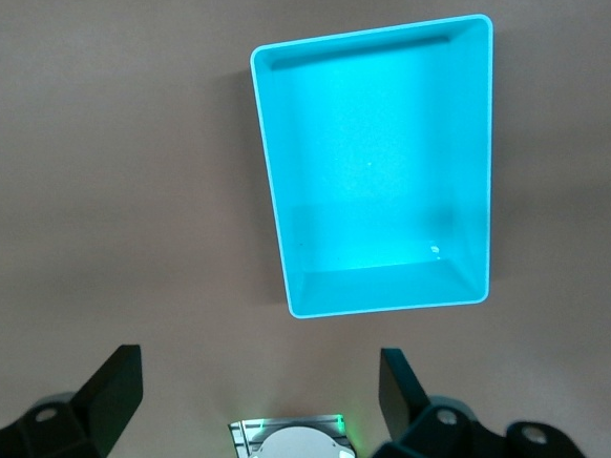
**Is the gripper going to be short of the turquoise bin at x=376, y=116 even after moving 20 cm in the direction it points? Yes or no?**
Yes.

**how much left or right till im lined up with the turquoise bin at x=376, y=116
Measure in centimetres.**
Looks like 12.3 cm right.

**In the gripper frame, how far must I translate up or down so I'm aligned with the turquoise bin at x=376, y=116, in centimetres?**
Estimate: 13.4 cm up.

